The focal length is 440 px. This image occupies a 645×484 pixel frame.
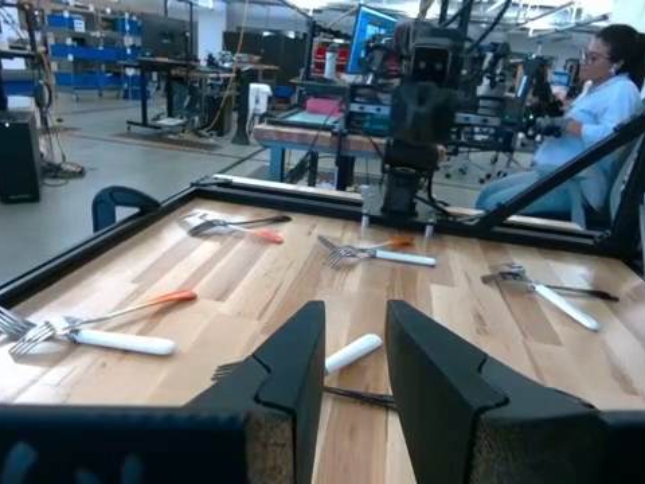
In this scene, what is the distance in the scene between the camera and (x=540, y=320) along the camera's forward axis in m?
0.49

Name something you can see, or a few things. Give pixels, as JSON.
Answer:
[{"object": "person", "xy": [587, 113]}]

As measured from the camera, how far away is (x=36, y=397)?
1.028 ft

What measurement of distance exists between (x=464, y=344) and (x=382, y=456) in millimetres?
252

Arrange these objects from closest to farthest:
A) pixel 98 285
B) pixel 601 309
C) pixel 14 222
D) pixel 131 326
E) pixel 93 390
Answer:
pixel 93 390 < pixel 131 326 < pixel 98 285 < pixel 601 309 < pixel 14 222

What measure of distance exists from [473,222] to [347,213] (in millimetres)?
213

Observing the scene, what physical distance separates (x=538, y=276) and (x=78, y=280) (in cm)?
58.8

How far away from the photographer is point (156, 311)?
1.432 feet

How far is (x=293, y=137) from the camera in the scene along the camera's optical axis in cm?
180.0

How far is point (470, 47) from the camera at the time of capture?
0.55m

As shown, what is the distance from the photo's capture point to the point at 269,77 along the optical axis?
16.961 feet

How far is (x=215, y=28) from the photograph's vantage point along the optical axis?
5050 mm

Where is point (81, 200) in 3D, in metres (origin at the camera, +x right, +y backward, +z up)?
(-1.807, -3.243, 0.307)

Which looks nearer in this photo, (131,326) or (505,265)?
(131,326)

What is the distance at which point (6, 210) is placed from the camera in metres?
2.93

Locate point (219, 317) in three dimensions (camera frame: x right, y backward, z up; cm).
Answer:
(-10.3, -43.7, -7.6)

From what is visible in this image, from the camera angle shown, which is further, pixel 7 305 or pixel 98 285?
pixel 98 285

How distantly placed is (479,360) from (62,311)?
0.45 m
